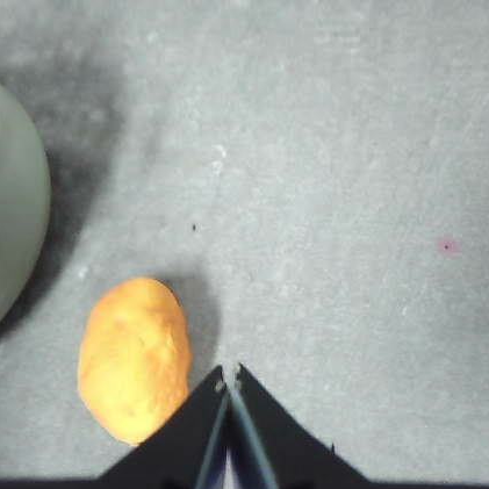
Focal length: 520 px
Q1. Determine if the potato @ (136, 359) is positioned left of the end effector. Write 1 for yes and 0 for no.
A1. 1

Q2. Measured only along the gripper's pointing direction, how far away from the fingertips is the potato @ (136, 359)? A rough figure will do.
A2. About 0.13 m.

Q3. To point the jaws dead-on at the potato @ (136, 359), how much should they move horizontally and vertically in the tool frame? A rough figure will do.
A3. 0.05 m to the left, then 0.07 m down.

